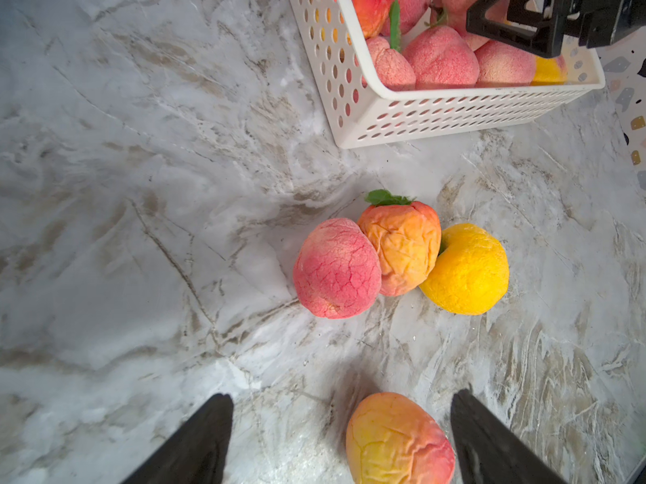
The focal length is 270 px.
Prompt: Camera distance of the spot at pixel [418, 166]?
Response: 27.9 centimeters.

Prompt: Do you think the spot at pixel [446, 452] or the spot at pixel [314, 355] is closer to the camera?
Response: The spot at pixel [446, 452].

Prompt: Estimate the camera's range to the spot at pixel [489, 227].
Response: 30.3 centimeters.

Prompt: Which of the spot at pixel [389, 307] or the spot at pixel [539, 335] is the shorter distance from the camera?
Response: The spot at pixel [389, 307].

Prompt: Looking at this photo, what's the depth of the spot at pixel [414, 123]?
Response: 23.6 centimeters.

